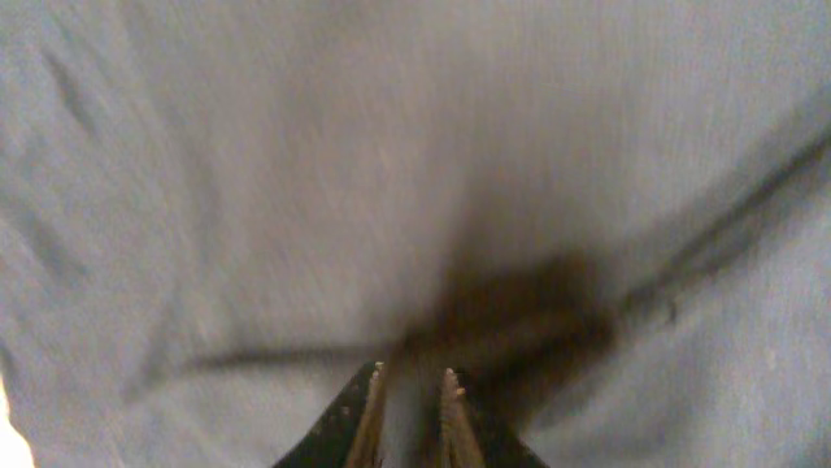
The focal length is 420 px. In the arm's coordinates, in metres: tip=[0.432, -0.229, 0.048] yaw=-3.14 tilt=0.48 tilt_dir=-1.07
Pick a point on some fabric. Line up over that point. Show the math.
Fabric: pixel (273, 155)
Where the gripper would land: (449, 330)
Gap right in the image ≈ -0.065 m
Gap up in the image ≈ 0.060 m
Image right, in the arm's axes = (cos(yaw), sin(yaw)) = (cos(-3.14), sin(-3.14)) = (-1.000, -0.002)
Image up, in the arm's axes = (-sin(yaw), cos(yaw)) = (0.002, -1.000)
Move = gap right × image right + gap up × image up = -0.065 × (-1.000, -0.002) + 0.060 × (0.002, -1.000) = (0.065, -0.060) m
New position = tip + move = (0.432, -0.229) + (0.065, -0.060) = (0.497, -0.289) m
Distance to move = √(0.065² + (-0.060)²) = 0.088 m
Lined up to begin with (within 0.02 m)? 0.088 ≥ 0.02, so no
